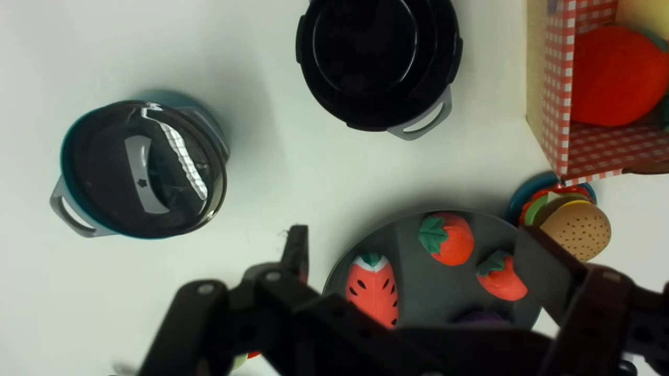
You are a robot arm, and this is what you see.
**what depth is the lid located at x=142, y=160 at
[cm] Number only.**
27.4

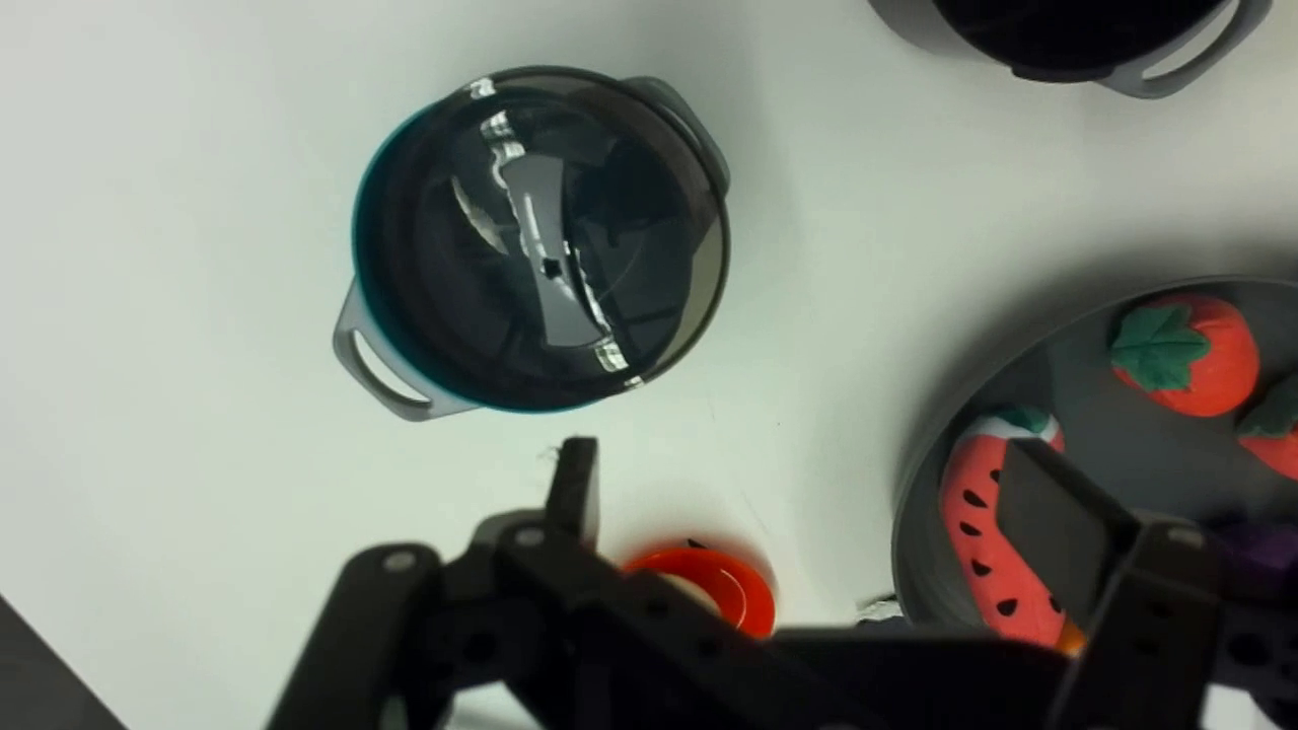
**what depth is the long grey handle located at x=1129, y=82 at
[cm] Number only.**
23.6

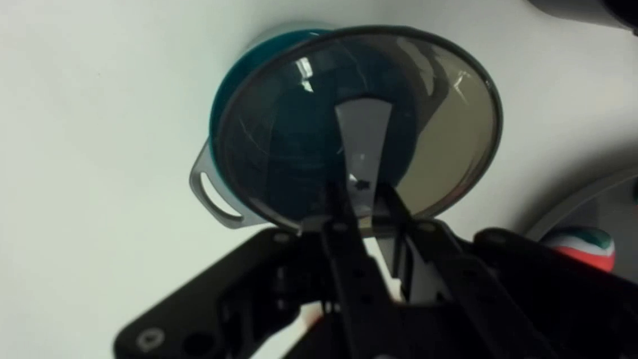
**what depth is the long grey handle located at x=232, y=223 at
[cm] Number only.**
24.6

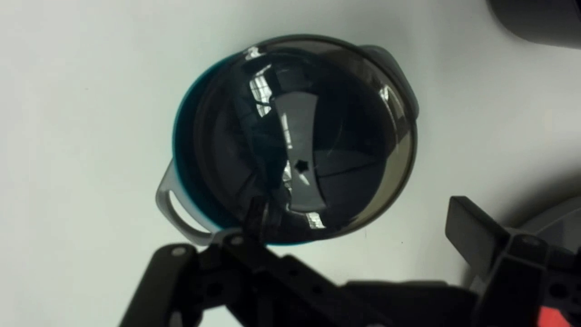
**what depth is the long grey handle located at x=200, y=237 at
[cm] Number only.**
19.7

